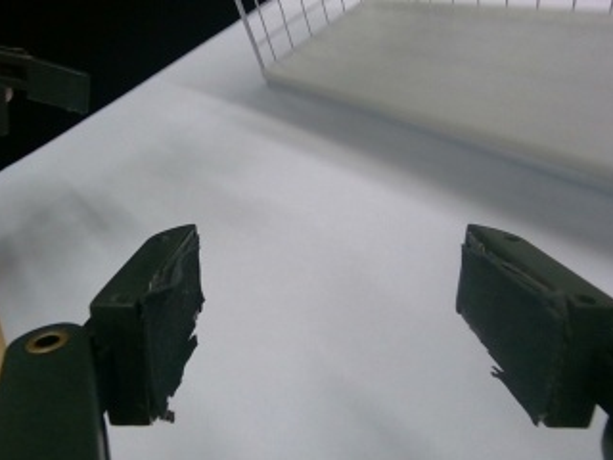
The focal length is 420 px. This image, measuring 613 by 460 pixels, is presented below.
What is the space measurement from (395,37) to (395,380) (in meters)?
0.30

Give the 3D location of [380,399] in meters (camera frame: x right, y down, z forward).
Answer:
(0.033, 0.075, 0.185)

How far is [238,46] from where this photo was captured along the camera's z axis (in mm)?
479

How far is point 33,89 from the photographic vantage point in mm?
244

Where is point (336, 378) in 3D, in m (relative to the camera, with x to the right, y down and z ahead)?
(0.014, 0.070, 0.197)

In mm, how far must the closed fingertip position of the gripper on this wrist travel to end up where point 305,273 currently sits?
132

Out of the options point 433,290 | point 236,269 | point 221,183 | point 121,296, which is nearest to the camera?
point 121,296

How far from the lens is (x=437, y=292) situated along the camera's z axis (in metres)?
0.21

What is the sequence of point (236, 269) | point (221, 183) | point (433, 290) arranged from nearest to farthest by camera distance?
1. point (433, 290)
2. point (236, 269)
3. point (221, 183)

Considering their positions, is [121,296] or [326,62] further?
[326,62]

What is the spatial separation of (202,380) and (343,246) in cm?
10.8

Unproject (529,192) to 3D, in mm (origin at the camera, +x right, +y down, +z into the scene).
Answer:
(124, -21, 235)

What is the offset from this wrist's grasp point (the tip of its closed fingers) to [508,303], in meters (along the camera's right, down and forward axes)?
(0.032, 0.007, -0.035)

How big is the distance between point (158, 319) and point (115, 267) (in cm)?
24.2

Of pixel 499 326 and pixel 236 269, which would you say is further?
pixel 236 269

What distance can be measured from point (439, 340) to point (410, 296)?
28 mm

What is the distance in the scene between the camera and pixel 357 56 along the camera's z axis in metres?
0.37

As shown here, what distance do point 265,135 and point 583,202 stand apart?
229 millimetres

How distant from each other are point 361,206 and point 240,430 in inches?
5.76

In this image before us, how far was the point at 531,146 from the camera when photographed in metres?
0.24

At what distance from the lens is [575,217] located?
217 millimetres

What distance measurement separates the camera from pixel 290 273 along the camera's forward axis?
24.6cm

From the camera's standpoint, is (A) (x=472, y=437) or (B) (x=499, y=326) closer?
(B) (x=499, y=326)

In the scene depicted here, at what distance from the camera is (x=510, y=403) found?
0.558ft

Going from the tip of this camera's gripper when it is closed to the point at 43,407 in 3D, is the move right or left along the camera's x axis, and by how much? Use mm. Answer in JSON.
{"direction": "left", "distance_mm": 40}

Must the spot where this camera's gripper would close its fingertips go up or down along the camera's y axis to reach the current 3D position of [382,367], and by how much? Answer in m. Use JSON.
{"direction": "down", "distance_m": 0.057}

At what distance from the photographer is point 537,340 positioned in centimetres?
7.0
